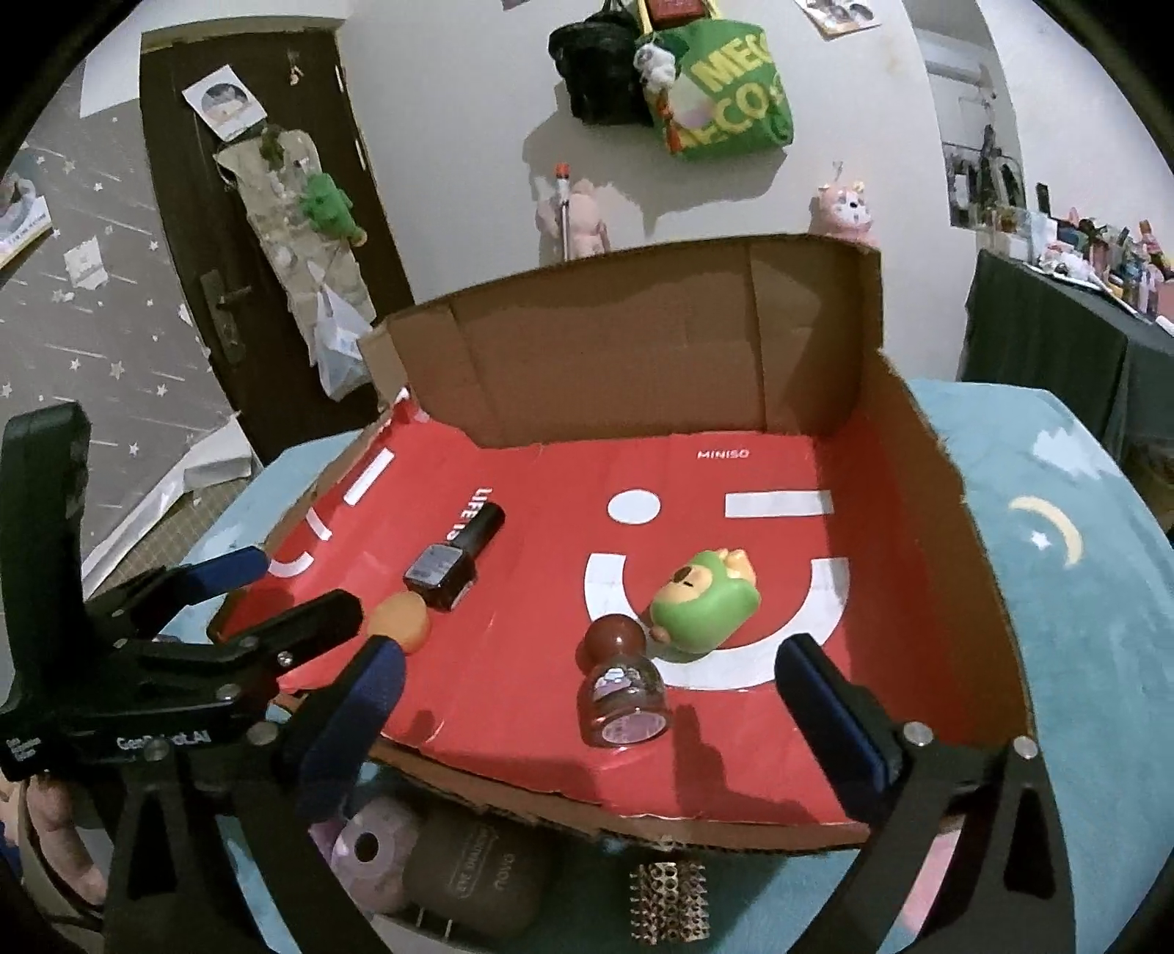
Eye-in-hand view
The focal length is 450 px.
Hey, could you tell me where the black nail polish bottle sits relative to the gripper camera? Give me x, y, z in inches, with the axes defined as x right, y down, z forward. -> (-3.1, 1.4, 9.2)
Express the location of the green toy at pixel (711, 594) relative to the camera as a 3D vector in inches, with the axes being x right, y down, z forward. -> (1.9, 1.3, 6.6)
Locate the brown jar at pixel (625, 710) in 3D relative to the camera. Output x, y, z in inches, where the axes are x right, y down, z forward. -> (0.5, 2.8, 5.8)
